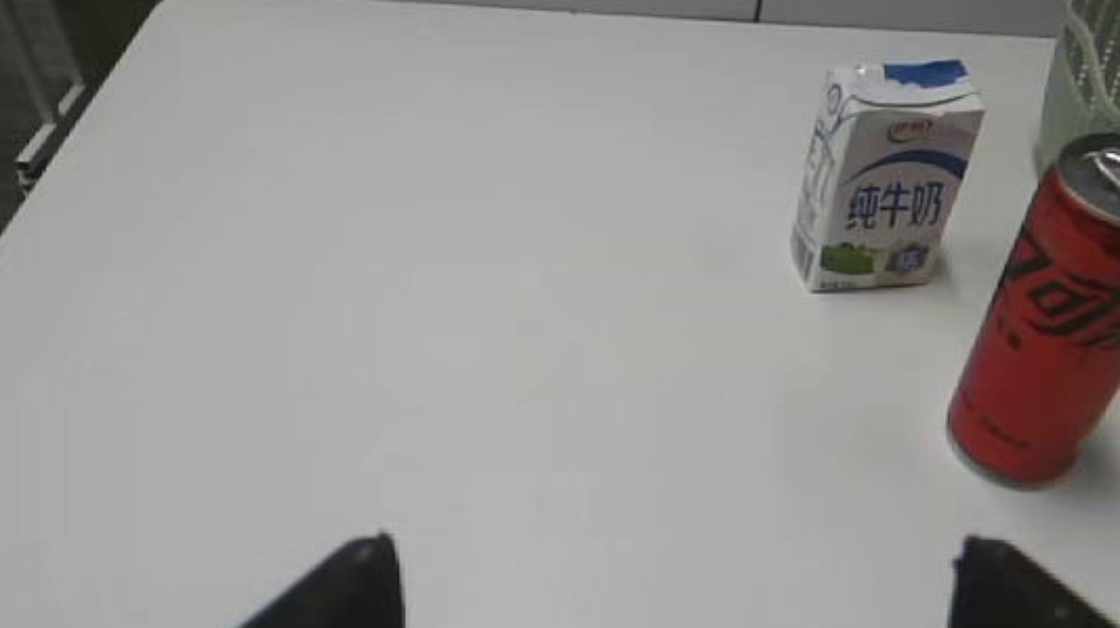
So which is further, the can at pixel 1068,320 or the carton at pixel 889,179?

The carton sits farther back.

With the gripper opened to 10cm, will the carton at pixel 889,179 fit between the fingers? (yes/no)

Yes.

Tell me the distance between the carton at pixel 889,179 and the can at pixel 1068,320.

Around 0.12m.

